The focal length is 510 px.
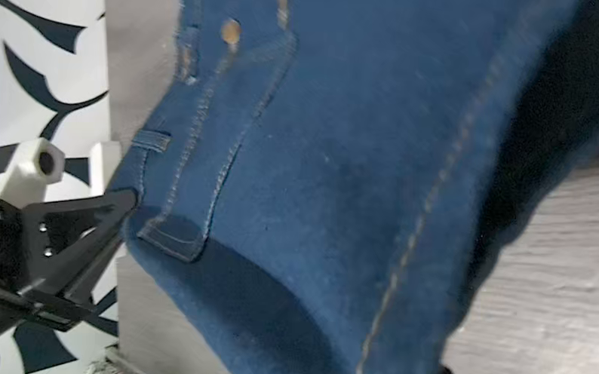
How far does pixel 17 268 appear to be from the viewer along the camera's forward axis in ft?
1.40

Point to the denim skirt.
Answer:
[386, 38]

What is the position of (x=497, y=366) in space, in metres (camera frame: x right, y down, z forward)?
(0.084, 0.070, 0.213)

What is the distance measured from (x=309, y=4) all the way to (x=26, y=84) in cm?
67.5

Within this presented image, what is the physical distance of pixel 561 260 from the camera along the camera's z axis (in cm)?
17.9

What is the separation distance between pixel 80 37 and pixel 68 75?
5.7 cm

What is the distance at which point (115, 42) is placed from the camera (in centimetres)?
79.1

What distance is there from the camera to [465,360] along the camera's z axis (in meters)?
0.23

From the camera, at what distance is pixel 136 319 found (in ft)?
2.46

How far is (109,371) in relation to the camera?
76.0cm

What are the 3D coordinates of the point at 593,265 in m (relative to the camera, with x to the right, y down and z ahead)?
(0.104, 0.027, 0.167)

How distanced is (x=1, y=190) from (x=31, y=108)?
391 millimetres

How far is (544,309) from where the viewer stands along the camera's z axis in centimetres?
18.9

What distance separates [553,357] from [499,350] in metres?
0.03

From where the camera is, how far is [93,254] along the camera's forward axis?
0.43m

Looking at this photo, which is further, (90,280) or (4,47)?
(4,47)

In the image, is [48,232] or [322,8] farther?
[48,232]

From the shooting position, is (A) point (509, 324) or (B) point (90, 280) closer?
(A) point (509, 324)
